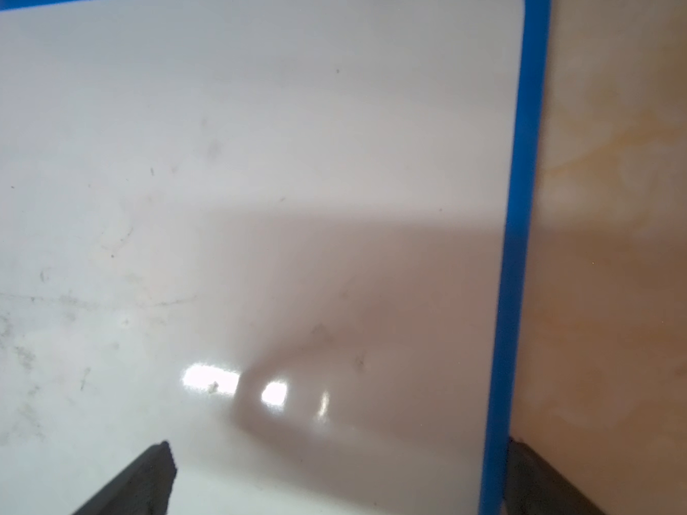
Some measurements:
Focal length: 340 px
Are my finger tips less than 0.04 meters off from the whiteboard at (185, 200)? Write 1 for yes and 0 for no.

0

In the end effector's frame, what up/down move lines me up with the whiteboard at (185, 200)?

0.055 meters up

